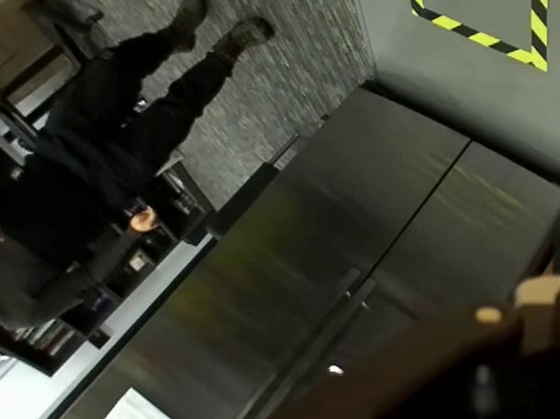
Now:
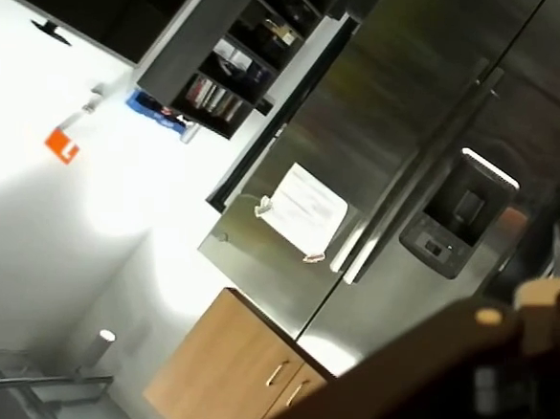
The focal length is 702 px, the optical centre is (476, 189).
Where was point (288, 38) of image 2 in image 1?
[137, 263]
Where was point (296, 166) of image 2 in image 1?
[131, 392]
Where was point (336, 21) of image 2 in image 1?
[193, 246]
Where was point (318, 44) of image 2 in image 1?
[170, 270]
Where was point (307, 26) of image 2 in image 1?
[160, 250]
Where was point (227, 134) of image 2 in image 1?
[49, 370]
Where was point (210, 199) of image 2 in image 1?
out of view
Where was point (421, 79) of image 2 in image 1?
[286, 296]
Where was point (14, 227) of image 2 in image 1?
out of view
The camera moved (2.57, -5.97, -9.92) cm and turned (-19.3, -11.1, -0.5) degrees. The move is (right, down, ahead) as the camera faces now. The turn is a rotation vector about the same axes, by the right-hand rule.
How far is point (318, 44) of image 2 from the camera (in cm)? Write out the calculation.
In image 1: (170, 270)
Lens distortion: small
Corrected for the turn = (170, 270) rotated by (19.3, 11.1, 0.5) degrees = (318, 30)
Parallax in y = 30 − 44 = -14 px
Pixels from centre = 30 − 189 = -159 px
Depth = (focal length × move down − pixels from centre × move ahead) ÷ parallax = (702 × (-5.97) − (-159) × (-9.92)) ÷ (-14) = (-4190.94 − 1577.28) ÷ (-14) = -5768.22 ÷ (-14) = 412.0 cm
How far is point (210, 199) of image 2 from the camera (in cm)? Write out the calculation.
In image 1: out of view, so can't triangulate
Estimated depth ≈ 416.3 cm
